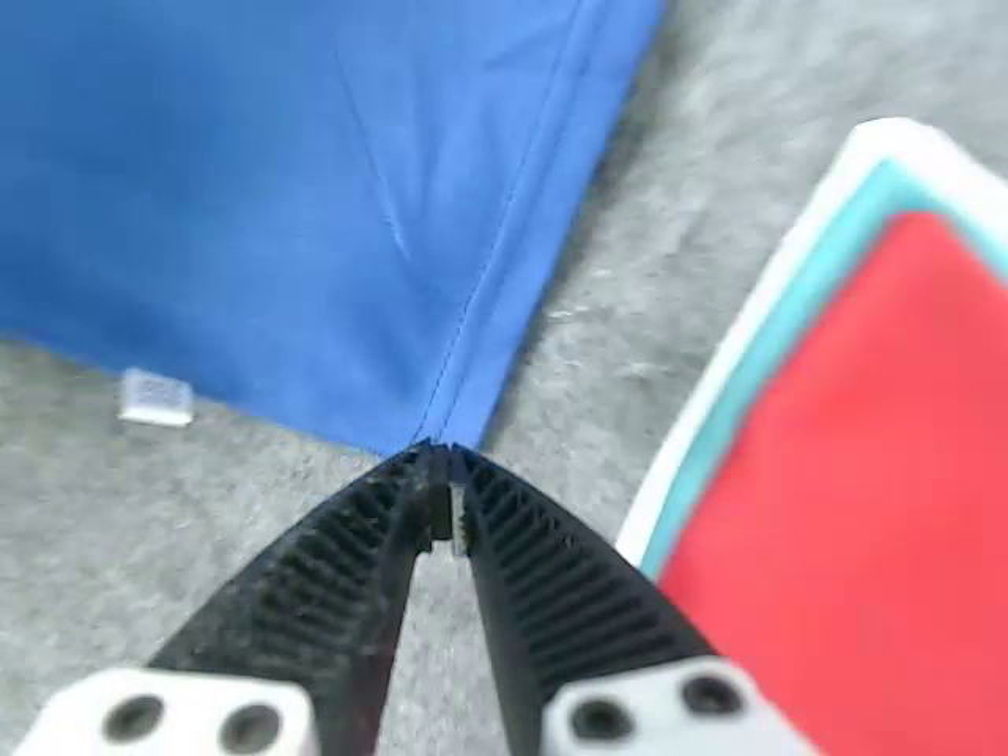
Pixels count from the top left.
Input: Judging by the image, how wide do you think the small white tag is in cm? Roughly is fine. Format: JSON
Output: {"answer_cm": 2}
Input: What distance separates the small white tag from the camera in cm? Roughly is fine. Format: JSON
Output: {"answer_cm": 19}
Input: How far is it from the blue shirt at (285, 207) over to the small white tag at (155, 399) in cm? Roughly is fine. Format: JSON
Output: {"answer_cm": 6}
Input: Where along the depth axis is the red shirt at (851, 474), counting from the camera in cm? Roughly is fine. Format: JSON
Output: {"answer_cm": 17}
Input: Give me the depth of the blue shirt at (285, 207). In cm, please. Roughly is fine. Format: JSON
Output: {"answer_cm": 18}
